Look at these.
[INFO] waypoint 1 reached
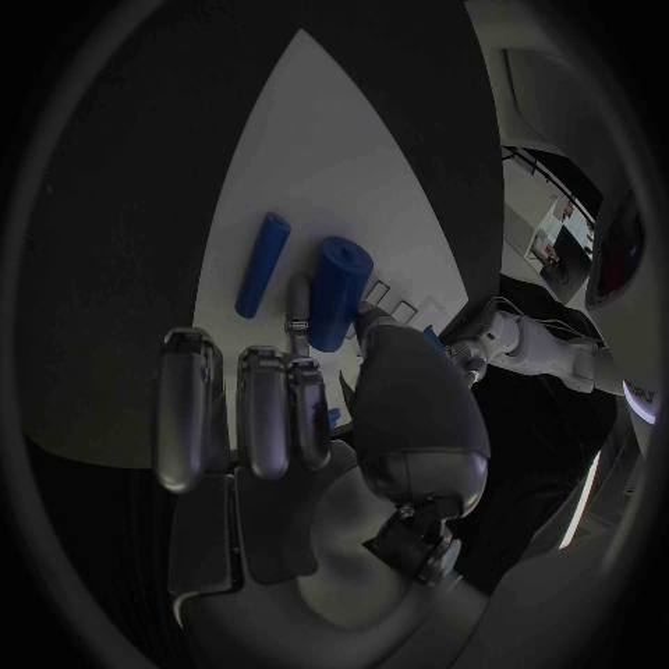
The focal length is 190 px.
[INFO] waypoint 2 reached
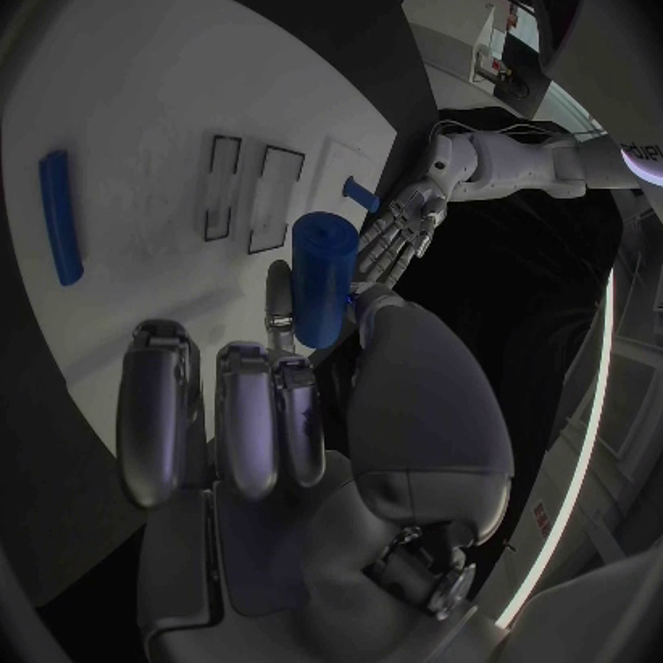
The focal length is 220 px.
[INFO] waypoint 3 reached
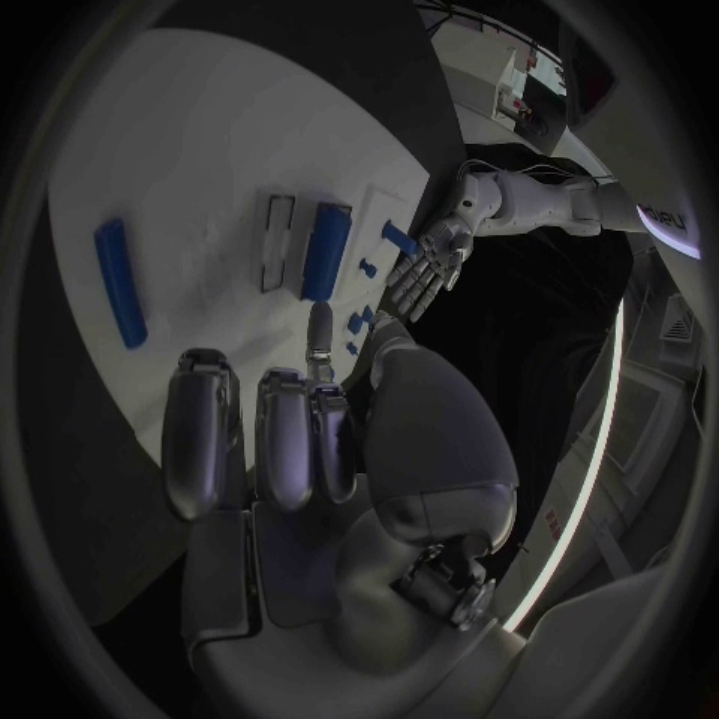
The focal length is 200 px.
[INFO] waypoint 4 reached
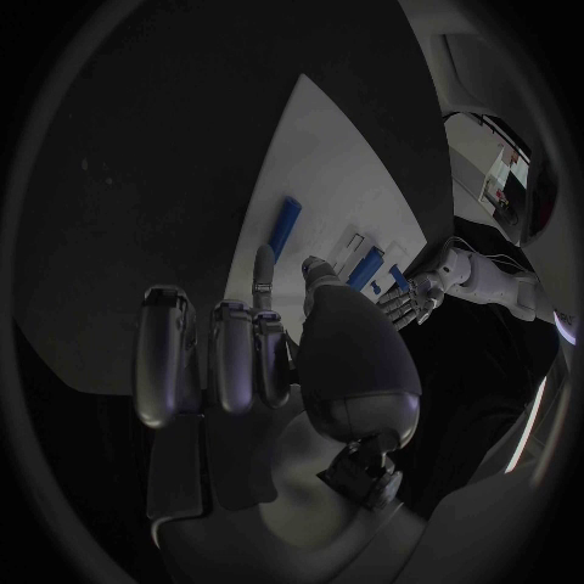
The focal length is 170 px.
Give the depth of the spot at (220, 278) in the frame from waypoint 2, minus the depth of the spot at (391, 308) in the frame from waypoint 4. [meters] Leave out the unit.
-0.221
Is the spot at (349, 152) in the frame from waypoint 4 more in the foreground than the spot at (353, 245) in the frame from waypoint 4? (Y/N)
Y
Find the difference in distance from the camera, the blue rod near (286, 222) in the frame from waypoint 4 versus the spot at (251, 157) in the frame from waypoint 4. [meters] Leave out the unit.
0.027
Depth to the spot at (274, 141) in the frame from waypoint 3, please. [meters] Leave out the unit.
0.087
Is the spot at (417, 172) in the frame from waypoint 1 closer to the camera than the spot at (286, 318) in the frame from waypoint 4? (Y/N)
Y
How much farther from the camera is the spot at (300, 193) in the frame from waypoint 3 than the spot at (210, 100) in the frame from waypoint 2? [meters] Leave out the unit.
0.039
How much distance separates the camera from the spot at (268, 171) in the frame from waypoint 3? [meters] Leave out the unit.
0.096
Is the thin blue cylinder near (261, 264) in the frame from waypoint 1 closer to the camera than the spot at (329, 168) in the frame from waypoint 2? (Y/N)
Y
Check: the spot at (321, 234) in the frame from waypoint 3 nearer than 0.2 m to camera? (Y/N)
Y
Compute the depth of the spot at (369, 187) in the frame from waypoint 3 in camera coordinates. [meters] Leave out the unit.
0.177
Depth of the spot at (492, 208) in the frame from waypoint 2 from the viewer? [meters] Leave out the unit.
0.982
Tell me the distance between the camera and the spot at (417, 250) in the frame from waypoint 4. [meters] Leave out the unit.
0.307
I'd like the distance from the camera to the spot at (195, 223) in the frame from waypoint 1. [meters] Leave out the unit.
0.075
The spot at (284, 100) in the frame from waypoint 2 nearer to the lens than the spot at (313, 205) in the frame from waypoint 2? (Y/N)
Y
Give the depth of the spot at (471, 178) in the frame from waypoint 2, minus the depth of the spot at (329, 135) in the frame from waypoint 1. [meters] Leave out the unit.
0.287
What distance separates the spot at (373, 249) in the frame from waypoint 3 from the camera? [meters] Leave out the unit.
0.246
